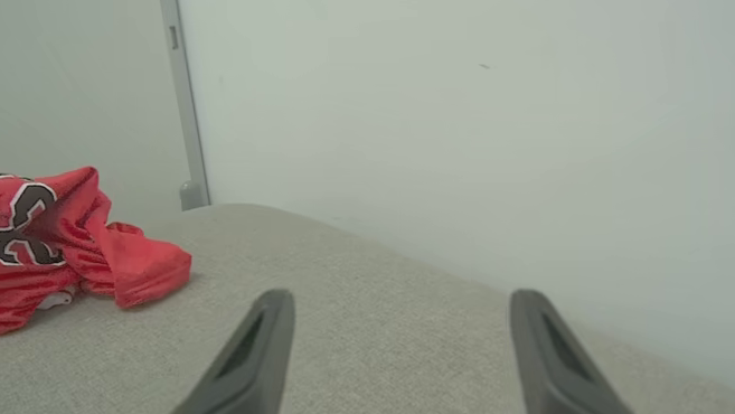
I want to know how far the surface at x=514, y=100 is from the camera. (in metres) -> 0.608
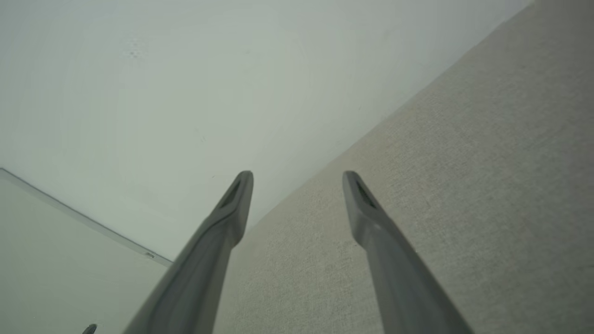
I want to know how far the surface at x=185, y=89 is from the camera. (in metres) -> 0.618
